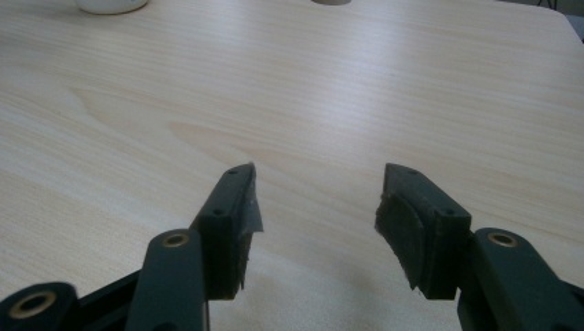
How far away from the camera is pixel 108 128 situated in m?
0.18

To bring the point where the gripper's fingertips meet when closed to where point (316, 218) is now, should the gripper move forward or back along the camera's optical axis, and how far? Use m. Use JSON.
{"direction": "forward", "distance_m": 0.026}

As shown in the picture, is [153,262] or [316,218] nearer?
[153,262]

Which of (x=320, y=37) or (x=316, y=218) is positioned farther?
(x=320, y=37)

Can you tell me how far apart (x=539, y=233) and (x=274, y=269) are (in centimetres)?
12.0

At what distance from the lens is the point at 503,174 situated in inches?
6.23

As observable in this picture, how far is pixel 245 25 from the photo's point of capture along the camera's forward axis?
282 mm

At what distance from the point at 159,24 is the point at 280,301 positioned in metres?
0.28

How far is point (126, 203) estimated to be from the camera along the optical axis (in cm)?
14.3

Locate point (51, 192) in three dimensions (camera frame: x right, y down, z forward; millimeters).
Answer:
(-118, 13, 147)

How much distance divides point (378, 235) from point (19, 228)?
0.16 m

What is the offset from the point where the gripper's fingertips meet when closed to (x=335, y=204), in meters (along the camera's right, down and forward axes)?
(0.012, 0.012, 0.031)

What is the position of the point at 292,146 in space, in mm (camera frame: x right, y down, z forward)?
(1, -11, 170)

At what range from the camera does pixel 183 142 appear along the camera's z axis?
172mm

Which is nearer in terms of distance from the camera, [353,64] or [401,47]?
[353,64]

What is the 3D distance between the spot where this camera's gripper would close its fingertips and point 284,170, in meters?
0.05

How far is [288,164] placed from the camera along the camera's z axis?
0.528 feet

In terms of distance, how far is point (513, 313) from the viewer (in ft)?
0.16

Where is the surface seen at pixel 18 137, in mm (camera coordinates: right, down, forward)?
(-159, -16, 173)

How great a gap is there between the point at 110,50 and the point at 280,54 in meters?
0.14

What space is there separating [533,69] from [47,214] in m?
0.33

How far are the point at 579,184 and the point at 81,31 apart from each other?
1.249ft

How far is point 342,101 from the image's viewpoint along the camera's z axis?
20.1cm

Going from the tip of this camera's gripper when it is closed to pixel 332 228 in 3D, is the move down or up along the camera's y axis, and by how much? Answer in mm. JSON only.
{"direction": "down", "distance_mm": 22}

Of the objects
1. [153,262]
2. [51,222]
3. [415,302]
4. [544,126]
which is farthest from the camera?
[544,126]

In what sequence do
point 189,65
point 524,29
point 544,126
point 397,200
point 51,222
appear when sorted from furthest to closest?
1. point 524,29
2. point 189,65
3. point 544,126
4. point 51,222
5. point 397,200

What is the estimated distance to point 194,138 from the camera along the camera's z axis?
0.17m
